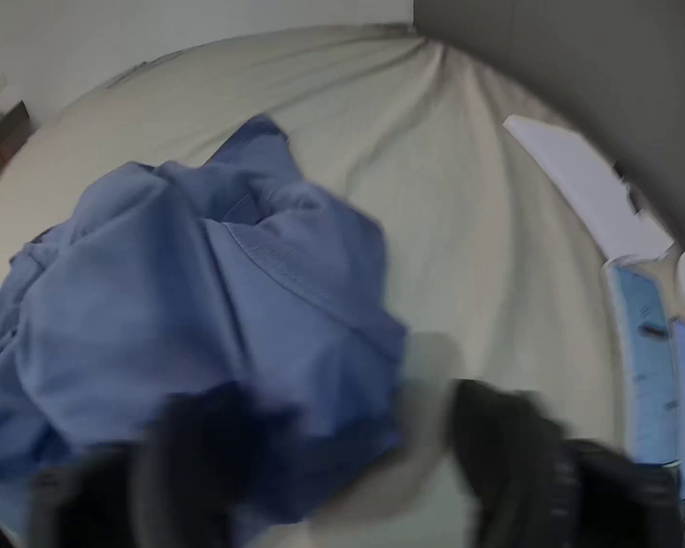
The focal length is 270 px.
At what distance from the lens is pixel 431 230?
0.160 m

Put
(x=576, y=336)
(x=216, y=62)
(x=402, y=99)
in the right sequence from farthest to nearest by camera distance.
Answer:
(x=216, y=62) → (x=402, y=99) → (x=576, y=336)

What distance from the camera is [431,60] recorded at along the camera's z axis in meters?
0.419

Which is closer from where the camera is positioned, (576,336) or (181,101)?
(576,336)

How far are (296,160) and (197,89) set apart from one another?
1.069 ft

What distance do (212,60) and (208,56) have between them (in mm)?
86

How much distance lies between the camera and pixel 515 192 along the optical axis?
0.596 feet

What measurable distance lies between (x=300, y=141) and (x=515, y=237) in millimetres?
192

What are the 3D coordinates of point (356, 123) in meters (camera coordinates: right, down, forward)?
(0.012, -0.146, 0.240)

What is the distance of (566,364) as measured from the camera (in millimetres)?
111

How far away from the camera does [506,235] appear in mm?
157

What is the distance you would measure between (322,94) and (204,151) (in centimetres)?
16.3

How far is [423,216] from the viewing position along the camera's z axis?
0.166m

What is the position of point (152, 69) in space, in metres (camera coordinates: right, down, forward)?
(-0.602, -0.617, 0.549)

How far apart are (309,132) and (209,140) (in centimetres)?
10.7

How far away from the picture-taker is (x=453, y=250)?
151 mm

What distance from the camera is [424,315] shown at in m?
0.131

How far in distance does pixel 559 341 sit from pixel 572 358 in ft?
0.043

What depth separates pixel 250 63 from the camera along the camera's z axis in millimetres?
414

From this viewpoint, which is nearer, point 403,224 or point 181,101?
point 403,224

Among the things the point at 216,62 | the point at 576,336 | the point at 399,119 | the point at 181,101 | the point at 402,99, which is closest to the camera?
the point at 576,336

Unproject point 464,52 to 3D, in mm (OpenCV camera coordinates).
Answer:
(314, -582, 512)
